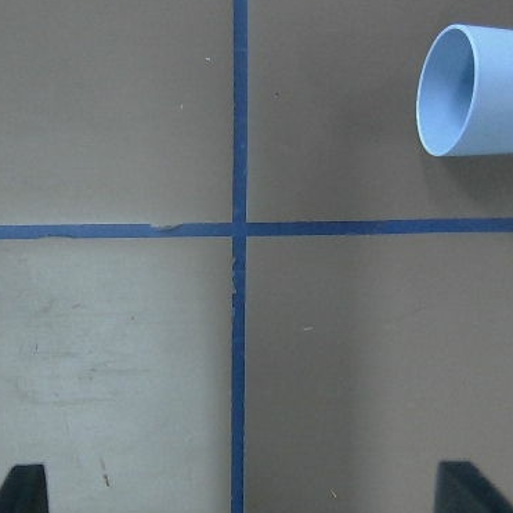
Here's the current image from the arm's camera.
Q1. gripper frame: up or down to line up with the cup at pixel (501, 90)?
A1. up

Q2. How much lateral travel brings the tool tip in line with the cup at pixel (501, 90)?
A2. right by 6.3 inches

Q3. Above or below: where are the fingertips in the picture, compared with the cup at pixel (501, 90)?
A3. below

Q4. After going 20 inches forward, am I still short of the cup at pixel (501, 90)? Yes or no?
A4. no

